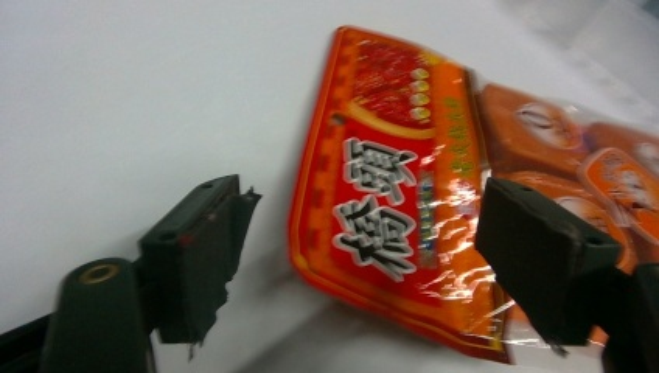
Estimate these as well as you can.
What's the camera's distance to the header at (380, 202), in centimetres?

Its depth is about 13.8 cm.

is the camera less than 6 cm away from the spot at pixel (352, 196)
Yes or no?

No

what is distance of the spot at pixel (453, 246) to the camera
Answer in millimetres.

About 133 mm.

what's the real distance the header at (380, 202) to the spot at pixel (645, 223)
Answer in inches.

5.2 in

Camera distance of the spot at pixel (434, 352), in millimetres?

It's about 124 mm away.

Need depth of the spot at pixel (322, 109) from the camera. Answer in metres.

The depth is 0.161 m.

